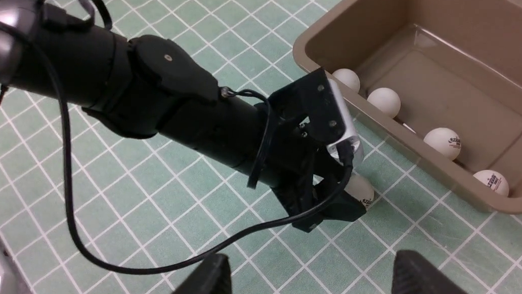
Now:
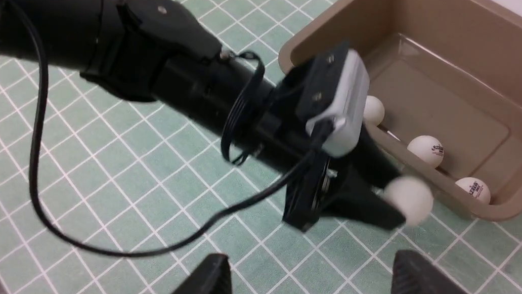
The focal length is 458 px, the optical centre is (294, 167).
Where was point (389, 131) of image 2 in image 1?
[405, 124]
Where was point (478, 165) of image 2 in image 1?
[496, 157]
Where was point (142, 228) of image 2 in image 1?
[159, 221]
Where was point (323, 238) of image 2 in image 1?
[339, 231]
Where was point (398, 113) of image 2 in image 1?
[414, 105]
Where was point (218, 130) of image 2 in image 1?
moved
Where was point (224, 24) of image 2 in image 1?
[238, 16]
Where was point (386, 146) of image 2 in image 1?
[402, 138]
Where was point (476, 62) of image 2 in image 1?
[494, 53]
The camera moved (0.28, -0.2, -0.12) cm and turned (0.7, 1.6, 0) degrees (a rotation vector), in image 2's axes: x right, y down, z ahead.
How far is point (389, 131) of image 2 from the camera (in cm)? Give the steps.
Match in image 1: (405, 124)
Lens distortion: small
Corrected for the turn = (405, 124) rotated by (-0.7, -1.6, 0) degrees = (391, 130)
Parallax in x = 391 - 389 = 2 px, too small to triangulate
Estimated depth: about 56.5 cm
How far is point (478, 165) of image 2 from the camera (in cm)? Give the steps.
Match in image 1: (496, 157)
Lens distortion: small
Corrected for the turn = (496, 157) rotated by (-0.7, -1.6, 0) degrees = (481, 163)
Parallax in x = 481 - 478 = 3 px, too small to triangulate
Estimated depth: about 53.0 cm
